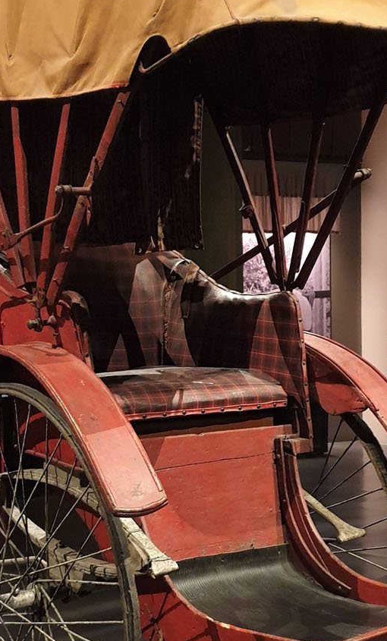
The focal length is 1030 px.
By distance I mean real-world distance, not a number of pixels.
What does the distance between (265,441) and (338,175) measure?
22.9 feet

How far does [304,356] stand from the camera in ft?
9.11

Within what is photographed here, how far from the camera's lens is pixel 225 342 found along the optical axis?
3.08 meters

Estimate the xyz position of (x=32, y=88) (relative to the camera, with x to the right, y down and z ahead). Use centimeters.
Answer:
(-40, -58, 262)

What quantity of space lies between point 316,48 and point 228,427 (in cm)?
107

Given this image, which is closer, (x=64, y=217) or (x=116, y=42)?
(x=116, y=42)

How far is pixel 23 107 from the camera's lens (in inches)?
115

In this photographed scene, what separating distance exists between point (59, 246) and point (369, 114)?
0.96m

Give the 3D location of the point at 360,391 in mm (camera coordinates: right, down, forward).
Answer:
(439, 188, 2722)

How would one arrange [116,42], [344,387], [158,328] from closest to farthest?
[116,42] < [344,387] < [158,328]

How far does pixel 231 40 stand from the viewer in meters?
2.90

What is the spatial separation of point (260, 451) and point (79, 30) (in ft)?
3.74

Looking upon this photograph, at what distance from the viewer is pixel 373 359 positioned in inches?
367

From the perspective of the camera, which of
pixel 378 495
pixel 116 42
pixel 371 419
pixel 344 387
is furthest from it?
pixel 371 419

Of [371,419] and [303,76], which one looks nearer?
[303,76]

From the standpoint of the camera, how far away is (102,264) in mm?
3296

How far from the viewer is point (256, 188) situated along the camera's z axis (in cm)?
873

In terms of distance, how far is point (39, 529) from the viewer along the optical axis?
2.72 metres

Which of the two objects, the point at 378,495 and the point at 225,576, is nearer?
the point at 225,576

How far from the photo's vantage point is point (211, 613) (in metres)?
2.33

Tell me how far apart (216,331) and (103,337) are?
0.38 metres

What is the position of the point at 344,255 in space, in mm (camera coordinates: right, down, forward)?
(1346, -582, 9263)

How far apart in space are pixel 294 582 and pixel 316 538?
0.46 ft
